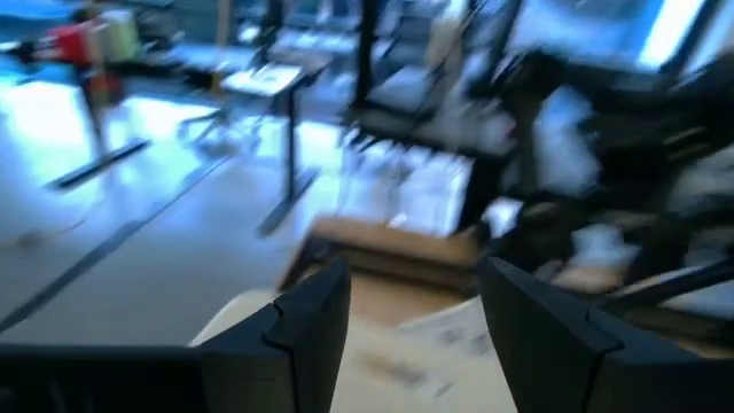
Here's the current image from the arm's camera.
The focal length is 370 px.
Q: Which is the more distant of the surface at (x=465, y=328) and the surface at (x=111, y=22)?
A: the surface at (x=111, y=22)
Q: Which is the more distant of the surface at (x=38, y=277) and the surface at (x=712, y=352)?
A: the surface at (x=38, y=277)
Q: Which is the more distant of the surface at (x=452, y=343) and the surface at (x=51, y=45)?
A: the surface at (x=51, y=45)
Q: If you measured straight from the surface at (x=38, y=277) to the surface at (x=51, y=45) with a ruler, what would you get in m? Round it.
A: 1.1 m
Q: Please tell me the depth of the surface at (x=149, y=147) as seen from the camera. I need it in m. Round it.
A: 2.7 m
Q: How far are the surface at (x=149, y=147) and the surface at (x=465, y=328) from each other in m? Round it.
A: 2.9 m
